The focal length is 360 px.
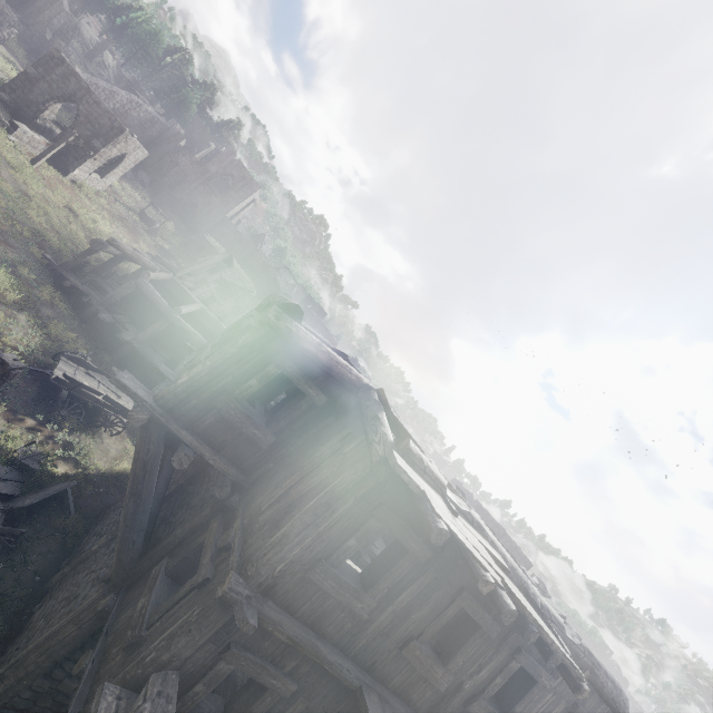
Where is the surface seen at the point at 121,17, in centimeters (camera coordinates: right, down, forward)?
(-4596, -6649, 6988)

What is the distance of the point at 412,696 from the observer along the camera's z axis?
20.1 feet

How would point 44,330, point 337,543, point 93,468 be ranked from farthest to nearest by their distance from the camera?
point 44,330 → point 93,468 → point 337,543

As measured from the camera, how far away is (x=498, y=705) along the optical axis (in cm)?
693

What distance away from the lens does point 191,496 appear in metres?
7.80

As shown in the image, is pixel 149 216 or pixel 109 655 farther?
pixel 149 216

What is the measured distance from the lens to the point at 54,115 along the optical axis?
2878cm

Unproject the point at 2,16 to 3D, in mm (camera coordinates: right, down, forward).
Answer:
(-32091, -30878, 32344)

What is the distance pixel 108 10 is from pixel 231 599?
109673 mm

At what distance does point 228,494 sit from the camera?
6.47 m

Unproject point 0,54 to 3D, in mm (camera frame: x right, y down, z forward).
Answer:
(-29641, -25188, 29688)

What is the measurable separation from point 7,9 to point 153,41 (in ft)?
167

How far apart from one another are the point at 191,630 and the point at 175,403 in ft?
10.9

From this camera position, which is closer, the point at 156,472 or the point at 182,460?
the point at 182,460

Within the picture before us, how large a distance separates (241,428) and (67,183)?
30192mm

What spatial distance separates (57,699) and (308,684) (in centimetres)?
504

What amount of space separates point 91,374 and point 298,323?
11.2 metres

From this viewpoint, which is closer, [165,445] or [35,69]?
[165,445]

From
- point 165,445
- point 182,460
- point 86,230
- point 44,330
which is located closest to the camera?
point 182,460

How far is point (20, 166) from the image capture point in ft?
63.5

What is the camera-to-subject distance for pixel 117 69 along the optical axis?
2621 inches

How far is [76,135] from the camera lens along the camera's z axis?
2227cm

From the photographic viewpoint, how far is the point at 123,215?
106ft
